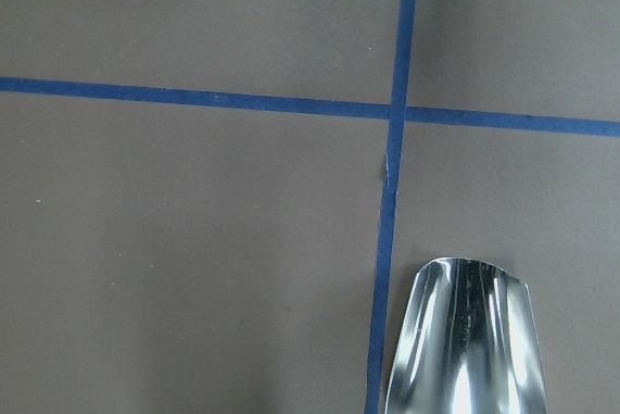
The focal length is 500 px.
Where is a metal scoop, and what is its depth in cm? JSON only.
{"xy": [466, 402], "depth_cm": 31.8}
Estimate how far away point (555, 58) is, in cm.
33.6
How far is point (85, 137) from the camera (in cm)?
34.8
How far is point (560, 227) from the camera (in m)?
0.338
